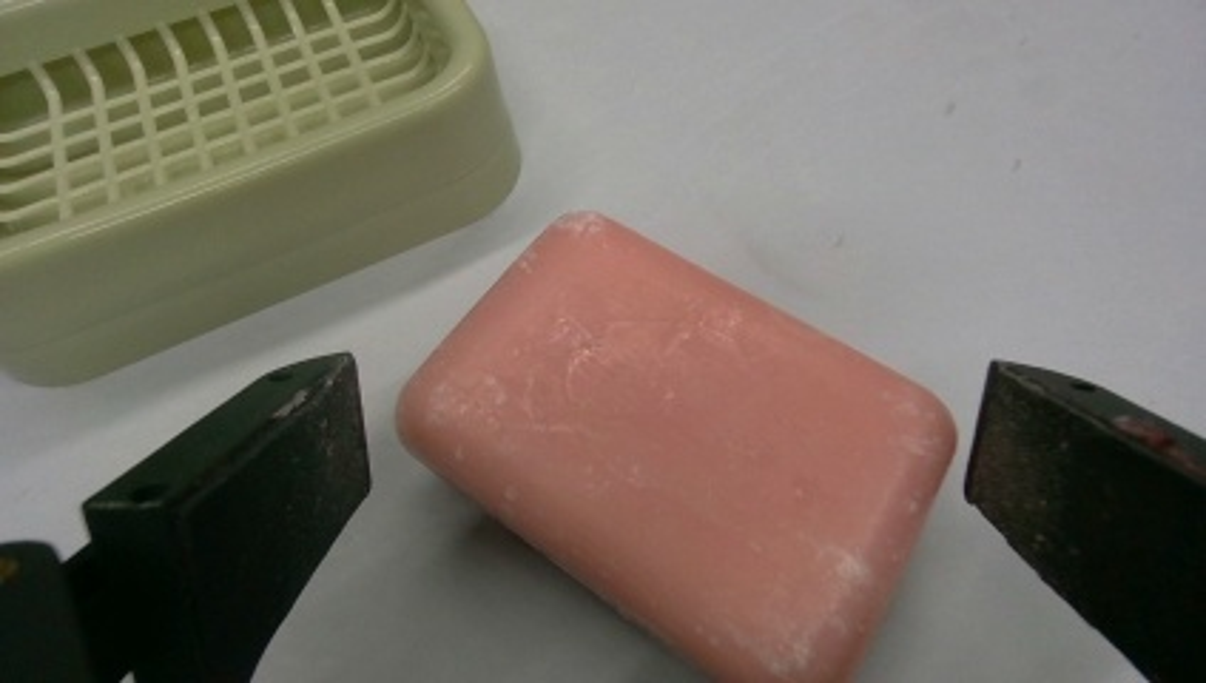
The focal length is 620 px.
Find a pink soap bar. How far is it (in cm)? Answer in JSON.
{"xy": [698, 448], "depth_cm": 8.7}
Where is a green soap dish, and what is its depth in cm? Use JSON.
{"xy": [317, 106], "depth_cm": 14.1}
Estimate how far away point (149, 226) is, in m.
0.111
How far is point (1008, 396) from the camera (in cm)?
7.9
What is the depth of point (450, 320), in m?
0.133
